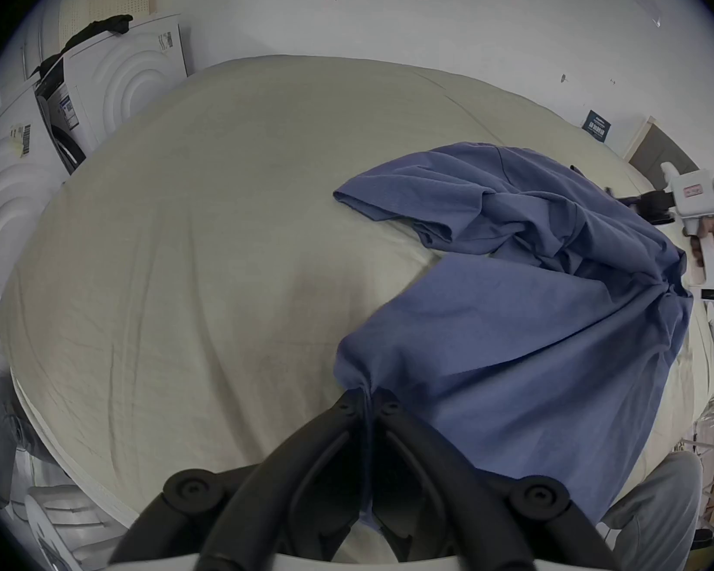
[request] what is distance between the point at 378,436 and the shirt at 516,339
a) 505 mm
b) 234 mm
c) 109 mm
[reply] c) 109 mm
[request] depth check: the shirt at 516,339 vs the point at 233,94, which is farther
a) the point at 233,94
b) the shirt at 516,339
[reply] a) the point at 233,94
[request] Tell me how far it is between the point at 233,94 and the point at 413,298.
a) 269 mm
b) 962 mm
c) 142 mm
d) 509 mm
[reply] d) 509 mm
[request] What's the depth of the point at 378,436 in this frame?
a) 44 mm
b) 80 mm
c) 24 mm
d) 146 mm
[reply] b) 80 mm
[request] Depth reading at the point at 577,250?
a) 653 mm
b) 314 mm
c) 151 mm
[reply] c) 151 mm
